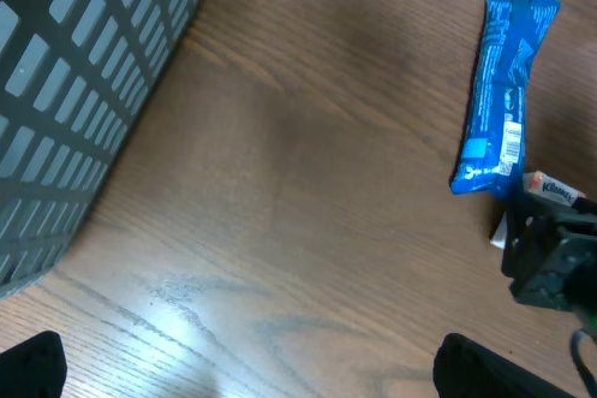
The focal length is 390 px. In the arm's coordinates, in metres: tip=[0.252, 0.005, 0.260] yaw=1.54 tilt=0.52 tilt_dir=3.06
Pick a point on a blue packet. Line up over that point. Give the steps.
Blue packet: pixel (518, 18)
Spot straight below the gripper: (237, 270)
Gap right in the image ≈ 0.255 m
Gap up in the image ≈ 0.235 m
Image right, in the arm's axes = (cos(yaw), sin(yaw)) = (cos(1.54), sin(1.54)) = (0.031, 1.000)
Image up, in the arm's axes = (-sin(yaw), cos(yaw)) = (-1.000, 0.031)
Move = gap right × image right + gap up × image up = 0.255 × (0.031, 1.000) + 0.235 × (-1.000, 0.031) = (-0.227, 0.262) m
Goal = tip + move = (0.252, 0.005) + (-0.227, 0.262) = (0.025, 0.267) m
Length of the move = √((-0.227)² + 0.262²) = 0.347 m
Lined up already (within 0.02 m)? 0.347 ≥ 0.02, so no
